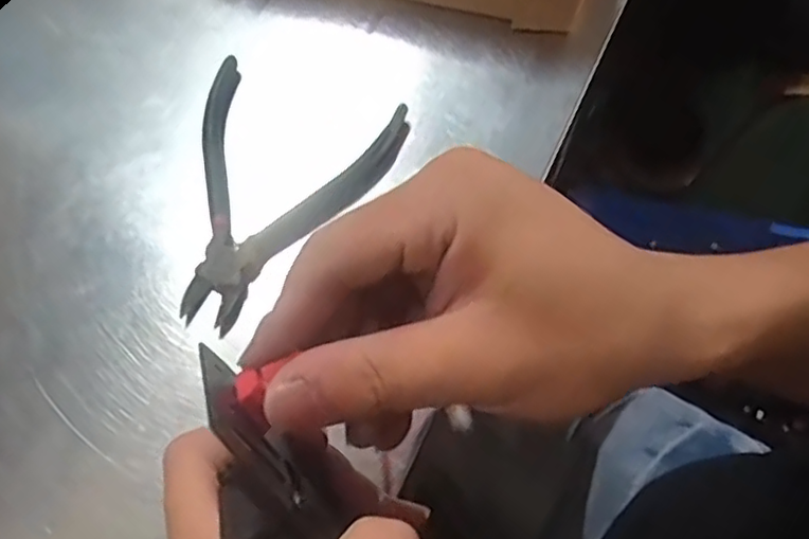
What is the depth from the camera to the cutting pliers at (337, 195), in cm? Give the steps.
Opposite edges: (405, 105), (187, 326)
Physical size across the line of sight ≈ 15.4 cm
Size in the image = √((405 − 187)² + (326 − 105)²) = 310 px
Focal length ≈ 680 px
Distance = focal length × physical size / size in the image = 680 × 15.4 / 310 = 33.8 cm
